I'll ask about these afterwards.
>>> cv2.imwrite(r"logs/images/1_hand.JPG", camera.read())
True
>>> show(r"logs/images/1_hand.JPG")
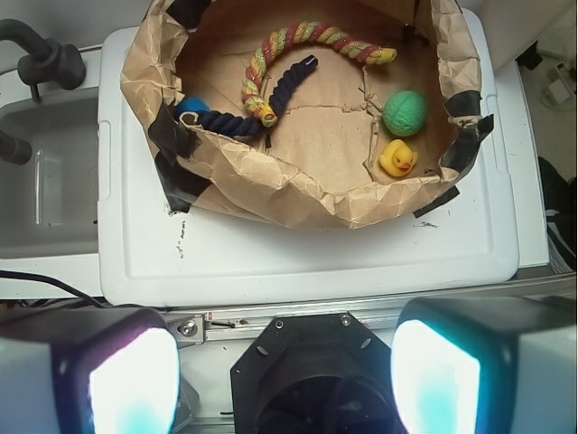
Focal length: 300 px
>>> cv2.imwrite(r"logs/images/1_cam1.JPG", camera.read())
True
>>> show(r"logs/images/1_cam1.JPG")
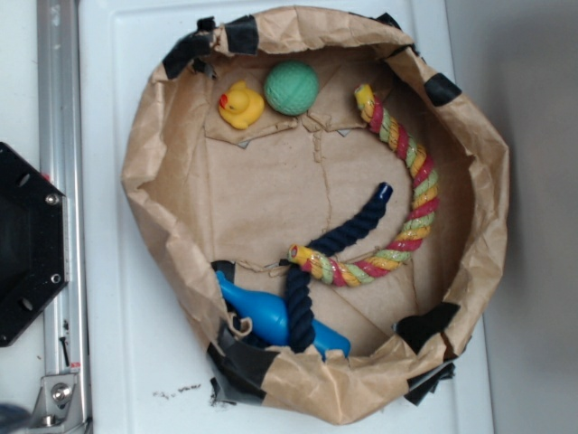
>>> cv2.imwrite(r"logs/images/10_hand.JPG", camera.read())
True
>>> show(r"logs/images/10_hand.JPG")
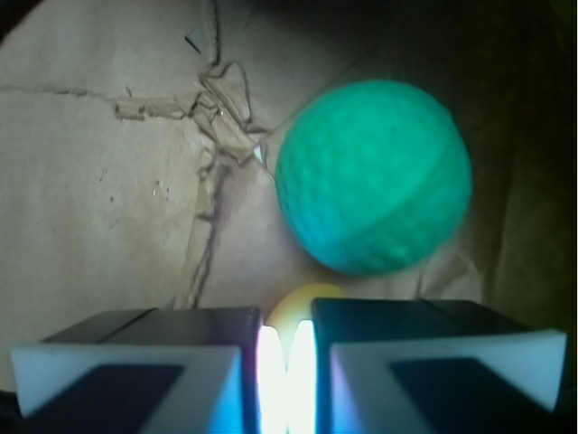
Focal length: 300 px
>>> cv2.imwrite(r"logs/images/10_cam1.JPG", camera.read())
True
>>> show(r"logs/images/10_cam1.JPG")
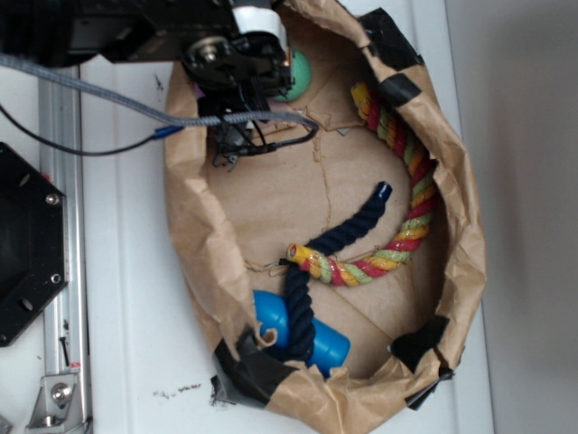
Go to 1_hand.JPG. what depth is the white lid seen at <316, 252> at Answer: The camera is 31.0 cm from the white lid seen at <316, 252>.
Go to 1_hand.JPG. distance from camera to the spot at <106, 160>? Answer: Looks like 31.0 cm.
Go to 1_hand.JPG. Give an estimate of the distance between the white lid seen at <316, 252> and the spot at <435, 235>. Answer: Roughly 13.1 cm.
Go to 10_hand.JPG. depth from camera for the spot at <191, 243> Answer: Approximately 12.0 cm.
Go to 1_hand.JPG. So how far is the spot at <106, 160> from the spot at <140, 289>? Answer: Around 14.1 cm.
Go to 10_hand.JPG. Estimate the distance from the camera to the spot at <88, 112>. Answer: Estimated at 11.6 cm.
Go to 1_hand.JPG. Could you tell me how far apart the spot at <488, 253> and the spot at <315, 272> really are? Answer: 19.3 cm
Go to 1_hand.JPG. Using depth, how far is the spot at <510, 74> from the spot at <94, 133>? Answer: About 49.3 cm apart.
